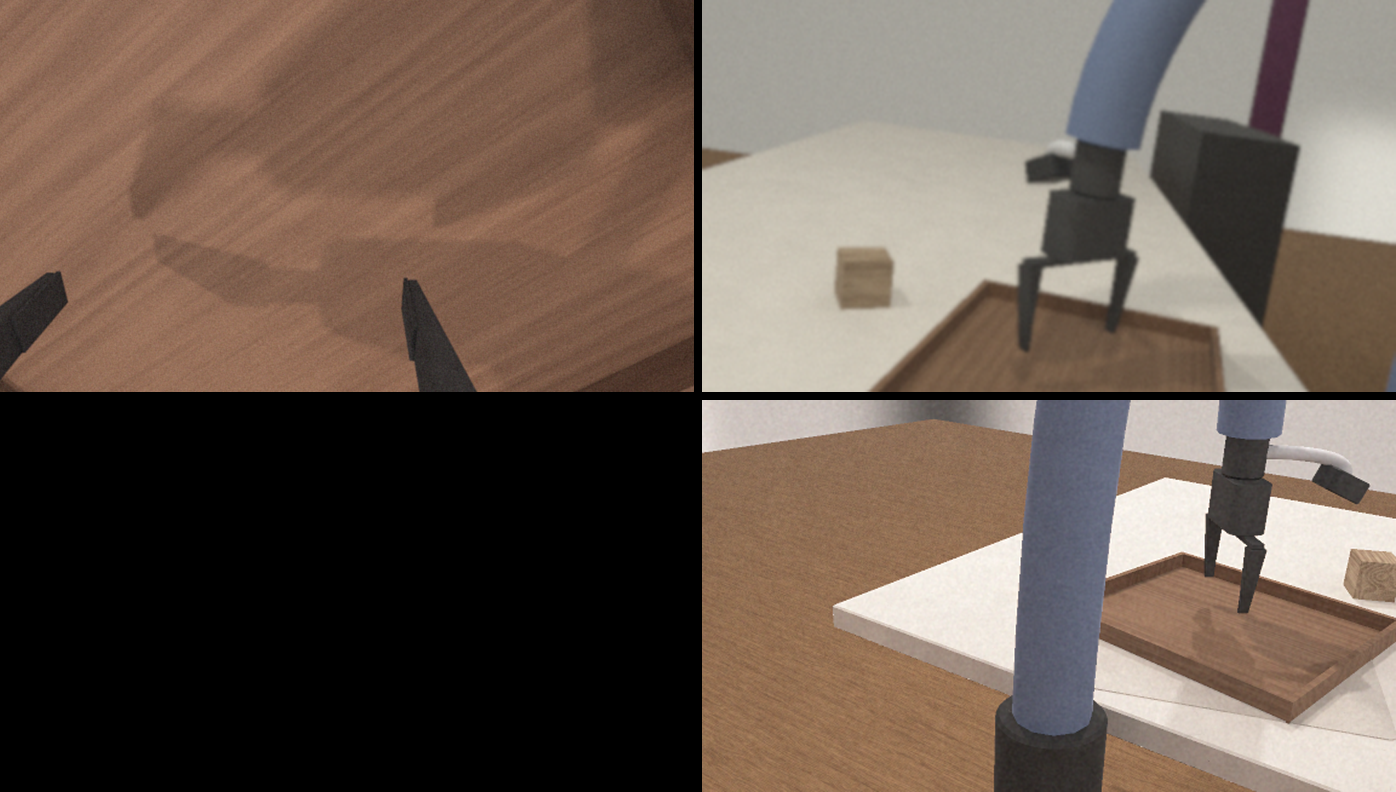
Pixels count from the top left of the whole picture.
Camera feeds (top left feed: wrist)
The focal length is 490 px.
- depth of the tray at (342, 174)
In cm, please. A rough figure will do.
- 17 cm
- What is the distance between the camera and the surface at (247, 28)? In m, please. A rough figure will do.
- 0.15 m
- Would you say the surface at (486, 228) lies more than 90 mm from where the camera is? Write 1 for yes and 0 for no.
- 1
